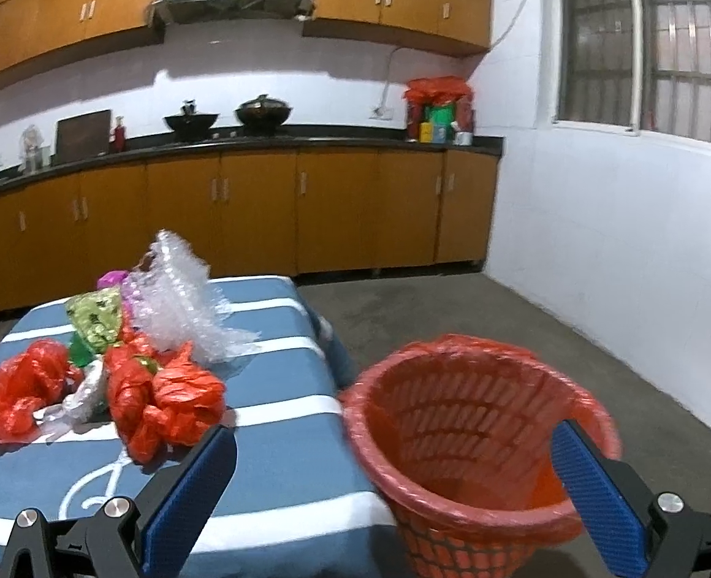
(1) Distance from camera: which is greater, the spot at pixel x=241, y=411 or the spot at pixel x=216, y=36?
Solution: the spot at pixel x=216, y=36
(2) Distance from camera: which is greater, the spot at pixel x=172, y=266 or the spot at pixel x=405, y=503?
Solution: the spot at pixel x=172, y=266
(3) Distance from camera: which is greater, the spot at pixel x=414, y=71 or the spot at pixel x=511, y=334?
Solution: the spot at pixel x=414, y=71
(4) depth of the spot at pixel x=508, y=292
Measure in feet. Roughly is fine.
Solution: 7 feet
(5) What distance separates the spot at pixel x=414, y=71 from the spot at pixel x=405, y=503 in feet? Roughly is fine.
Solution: 8 feet
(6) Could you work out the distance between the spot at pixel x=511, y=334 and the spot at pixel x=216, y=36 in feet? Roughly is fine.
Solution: 8 feet
